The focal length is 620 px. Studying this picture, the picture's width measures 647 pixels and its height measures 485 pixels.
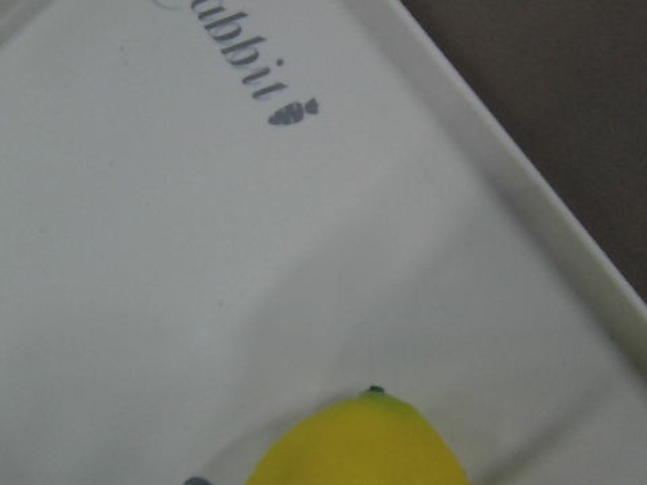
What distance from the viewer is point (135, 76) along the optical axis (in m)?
0.223

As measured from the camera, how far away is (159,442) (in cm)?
20.2

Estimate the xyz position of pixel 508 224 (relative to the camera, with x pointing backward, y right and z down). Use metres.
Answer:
(-0.181, 0.054, -0.005)

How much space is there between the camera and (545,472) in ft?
0.556

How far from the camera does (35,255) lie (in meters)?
0.225

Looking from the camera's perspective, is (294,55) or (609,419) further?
(294,55)

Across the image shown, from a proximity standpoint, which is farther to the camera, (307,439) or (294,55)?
(294,55)

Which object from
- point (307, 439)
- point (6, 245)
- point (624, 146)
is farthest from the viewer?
point (6, 245)

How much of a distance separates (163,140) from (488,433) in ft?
0.464

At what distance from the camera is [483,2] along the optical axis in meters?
0.193

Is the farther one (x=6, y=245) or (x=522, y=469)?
(x=6, y=245)

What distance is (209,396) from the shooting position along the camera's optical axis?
19.9cm

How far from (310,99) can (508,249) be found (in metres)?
0.079

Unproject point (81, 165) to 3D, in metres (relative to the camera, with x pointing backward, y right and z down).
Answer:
(-0.224, -0.086, -0.028)

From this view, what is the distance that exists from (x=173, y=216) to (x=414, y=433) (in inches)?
4.34

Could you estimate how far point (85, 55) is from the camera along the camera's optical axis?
230mm

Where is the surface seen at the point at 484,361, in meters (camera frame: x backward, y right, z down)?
(-0.178, 0.046, 0.034)

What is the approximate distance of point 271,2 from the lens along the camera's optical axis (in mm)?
211

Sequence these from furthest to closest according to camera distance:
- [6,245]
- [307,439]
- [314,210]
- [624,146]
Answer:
[6,245] > [314,210] > [624,146] > [307,439]

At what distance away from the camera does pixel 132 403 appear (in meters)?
0.206

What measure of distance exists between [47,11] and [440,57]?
0.152 m

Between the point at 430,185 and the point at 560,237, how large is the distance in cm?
4.1

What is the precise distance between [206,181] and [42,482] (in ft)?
0.389
